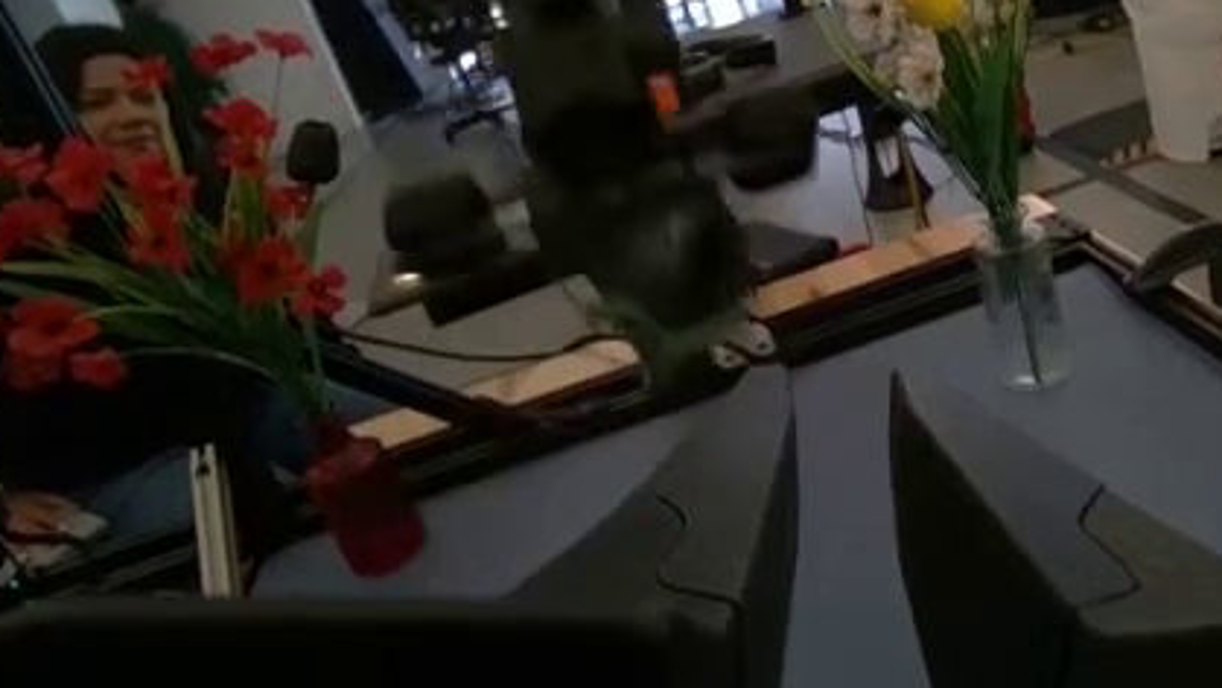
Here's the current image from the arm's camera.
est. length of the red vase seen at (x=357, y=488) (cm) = 12.5
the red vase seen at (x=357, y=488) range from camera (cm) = 68.4
